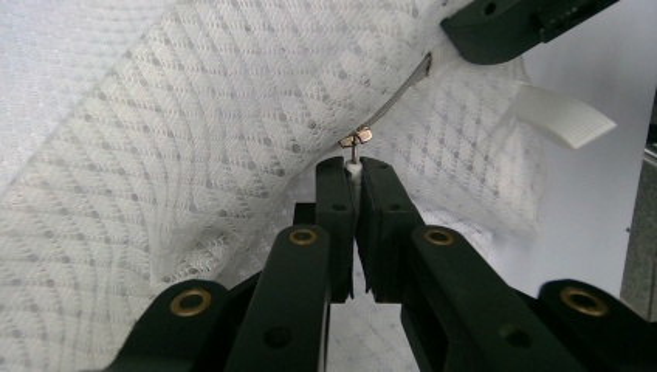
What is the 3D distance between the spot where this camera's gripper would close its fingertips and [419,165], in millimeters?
27

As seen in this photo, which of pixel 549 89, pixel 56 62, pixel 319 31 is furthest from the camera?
pixel 549 89

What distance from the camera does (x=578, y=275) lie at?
145 millimetres

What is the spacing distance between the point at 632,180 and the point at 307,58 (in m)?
0.177

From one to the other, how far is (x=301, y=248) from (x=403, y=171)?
7.5 cm

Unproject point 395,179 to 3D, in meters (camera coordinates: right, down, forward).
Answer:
(0.016, -0.002, 0.082)

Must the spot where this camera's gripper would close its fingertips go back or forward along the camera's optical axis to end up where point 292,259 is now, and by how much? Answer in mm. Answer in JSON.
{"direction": "back", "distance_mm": 59}

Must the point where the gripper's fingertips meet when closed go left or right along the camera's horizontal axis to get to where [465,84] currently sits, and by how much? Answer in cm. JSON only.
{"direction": "right", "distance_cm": 3.9}

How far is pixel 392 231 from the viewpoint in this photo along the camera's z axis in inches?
2.62

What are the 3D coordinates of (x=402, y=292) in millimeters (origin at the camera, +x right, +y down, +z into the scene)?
(15, 21, 68)

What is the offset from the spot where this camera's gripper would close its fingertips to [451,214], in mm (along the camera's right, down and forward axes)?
(38, 9, 20)

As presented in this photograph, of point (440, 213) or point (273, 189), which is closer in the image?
point (273, 189)

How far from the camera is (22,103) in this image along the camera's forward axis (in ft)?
0.453

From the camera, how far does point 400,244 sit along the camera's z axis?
0.220 ft

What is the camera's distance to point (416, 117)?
0.402ft

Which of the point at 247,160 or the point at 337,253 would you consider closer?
the point at 337,253

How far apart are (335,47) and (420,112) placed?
44 mm

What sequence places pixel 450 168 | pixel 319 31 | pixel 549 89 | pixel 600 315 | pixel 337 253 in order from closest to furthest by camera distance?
pixel 600 315
pixel 337 253
pixel 319 31
pixel 450 168
pixel 549 89

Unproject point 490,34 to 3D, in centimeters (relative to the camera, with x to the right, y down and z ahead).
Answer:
(5.0, -4.6, 10.2)

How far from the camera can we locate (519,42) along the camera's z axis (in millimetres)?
105

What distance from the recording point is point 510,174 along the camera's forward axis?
0.122 m

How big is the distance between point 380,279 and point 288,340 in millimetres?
33

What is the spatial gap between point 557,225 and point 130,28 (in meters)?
0.214

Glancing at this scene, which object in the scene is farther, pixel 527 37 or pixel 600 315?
pixel 527 37

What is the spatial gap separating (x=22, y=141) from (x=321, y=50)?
128 millimetres

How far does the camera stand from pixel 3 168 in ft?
0.422

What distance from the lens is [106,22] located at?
0.152 metres
